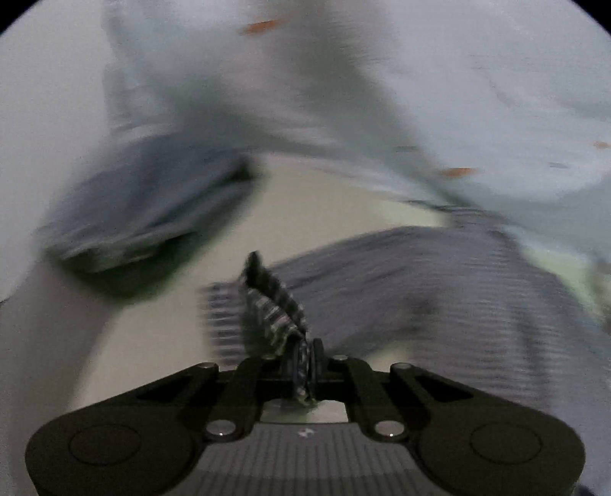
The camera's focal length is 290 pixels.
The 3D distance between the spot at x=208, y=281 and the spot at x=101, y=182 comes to 0.219 m.
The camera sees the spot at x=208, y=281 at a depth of 0.298 m.
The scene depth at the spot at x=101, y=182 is 0.304 m.
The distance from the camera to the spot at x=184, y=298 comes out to 0.272 m.
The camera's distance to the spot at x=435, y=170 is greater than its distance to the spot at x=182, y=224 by 0.249 m.
